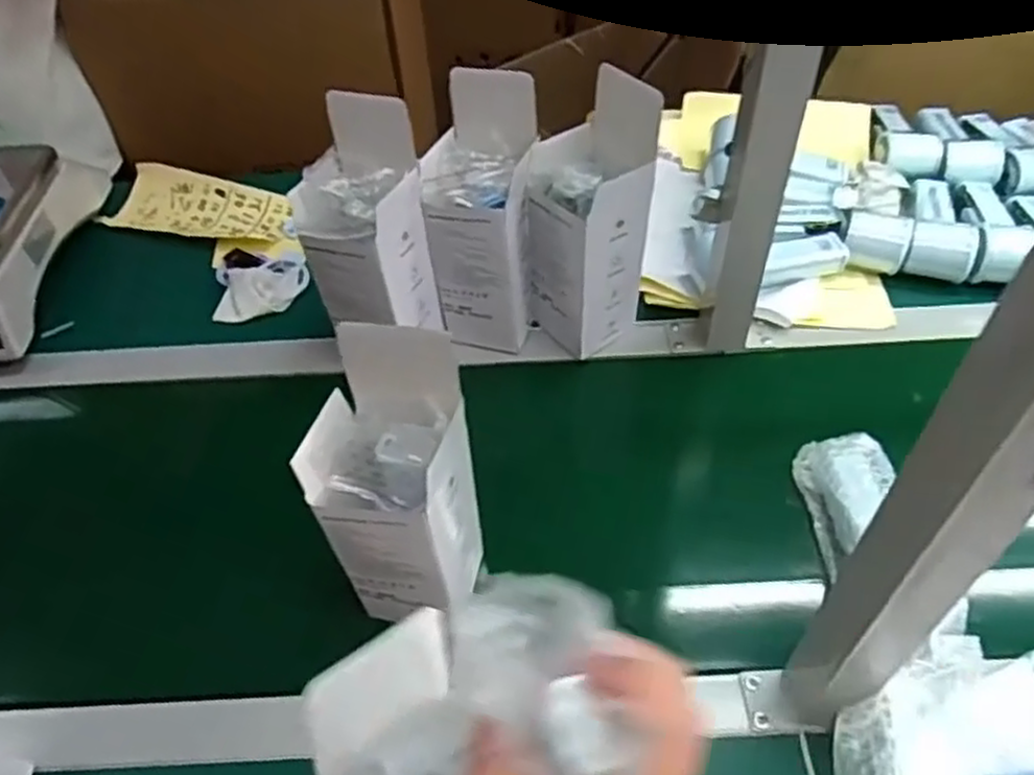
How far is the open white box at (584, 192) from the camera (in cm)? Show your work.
Endpoints: (606, 63), (567, 352)
Real size: about 25.3 cm
Size in pixels = sqrt((606 - 567)^2 + (352 - 63)^2) = 292 px
Focal length: about 780 px
Depth = focal length * real size / size in pixels = 780 * 25.3 / 292 = 67.6 cm
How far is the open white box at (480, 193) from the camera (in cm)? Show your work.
Endpoints: (483, 68), (469, 344)
Real size: about 24.3 cm
Size in pixels = sqrt((483 - 469)^2 + (344 - 68)^2) = 276 px
Depth = focal length * real size / size in pixels = 780 * 24.3 / 276 = 68.7 cm
